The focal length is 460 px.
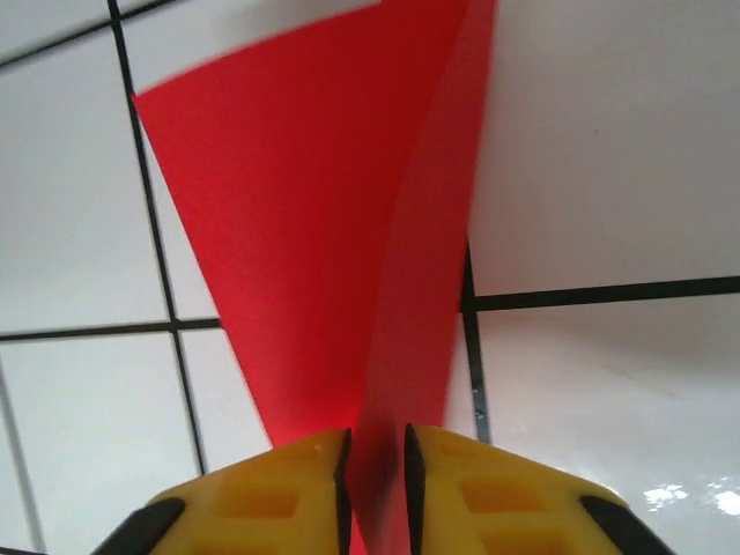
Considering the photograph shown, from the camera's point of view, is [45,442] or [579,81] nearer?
[579,81]

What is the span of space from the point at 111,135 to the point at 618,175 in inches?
6.04

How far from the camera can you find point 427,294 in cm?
11.6

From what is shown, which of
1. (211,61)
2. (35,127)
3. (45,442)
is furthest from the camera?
(45,442)

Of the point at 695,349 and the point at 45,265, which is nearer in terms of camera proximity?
the point at 695,349

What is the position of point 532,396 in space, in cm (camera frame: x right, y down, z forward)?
(4.3, 3.0, 11.9)

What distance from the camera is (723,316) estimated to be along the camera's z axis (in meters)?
0.102

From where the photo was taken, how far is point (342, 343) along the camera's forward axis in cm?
12.7

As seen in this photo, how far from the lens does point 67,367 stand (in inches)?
6.97

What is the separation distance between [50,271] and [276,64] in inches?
4.79

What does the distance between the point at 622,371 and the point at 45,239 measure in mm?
197

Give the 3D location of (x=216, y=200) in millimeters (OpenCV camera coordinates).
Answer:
(-44, -24, 132)

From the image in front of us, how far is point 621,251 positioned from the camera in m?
0.107

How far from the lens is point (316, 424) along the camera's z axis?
0.444 ft

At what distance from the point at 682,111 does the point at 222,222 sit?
11.8cm

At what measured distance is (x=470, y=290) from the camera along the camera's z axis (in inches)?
4.74

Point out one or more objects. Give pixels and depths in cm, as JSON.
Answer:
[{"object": "plane", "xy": [313, 231], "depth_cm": 12.5}]

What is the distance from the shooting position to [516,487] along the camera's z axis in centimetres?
6.8
